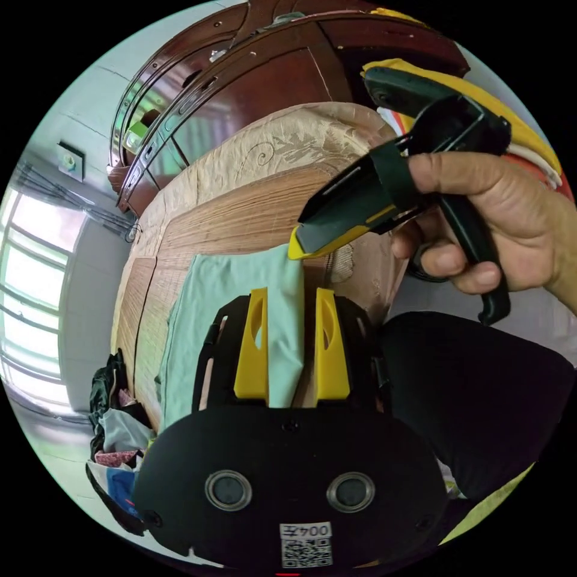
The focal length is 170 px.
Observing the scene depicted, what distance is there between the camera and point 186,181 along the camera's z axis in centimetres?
101.8

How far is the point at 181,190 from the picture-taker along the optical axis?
3.508 ft

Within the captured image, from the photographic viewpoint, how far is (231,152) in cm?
74.9

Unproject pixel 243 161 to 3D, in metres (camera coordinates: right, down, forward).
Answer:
(-0.265, -0.709, 0.724)

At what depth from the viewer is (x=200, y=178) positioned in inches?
36.29

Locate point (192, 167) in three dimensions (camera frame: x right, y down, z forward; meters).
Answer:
(-0.770, -0.976, 0.949)

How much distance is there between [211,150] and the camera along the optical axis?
82.5 centimetres

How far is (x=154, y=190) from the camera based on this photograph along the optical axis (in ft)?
4.51

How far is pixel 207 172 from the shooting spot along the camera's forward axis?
87.6 centimetres

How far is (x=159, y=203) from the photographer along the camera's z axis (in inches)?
52.71

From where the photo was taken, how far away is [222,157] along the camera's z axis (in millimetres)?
791
